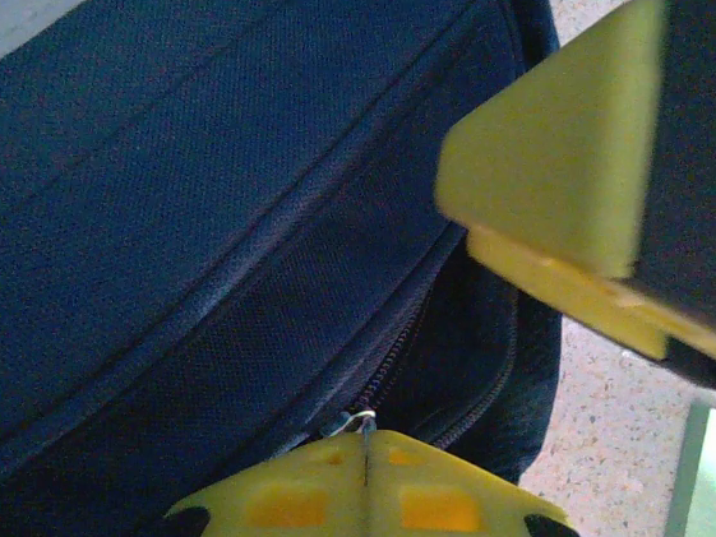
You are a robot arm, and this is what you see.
The surface at (632, 440) has a depth from the camera of ten inches.
The depth of the surface at (70, 15) is four inches.
Taking depth into account, the surface at (70, 15) and the surface at (632, 440) are eleven inches apart.
In this image, the depth of the surface at (564, 356) is roughly nine inches.
From where the picture was taken, the surface at (657, 475) is about ten inches away.
The camera's distance to the surface at (614, 453) comes out to ten inches.
The surface at (669, 480) sits ten inches from the camera.
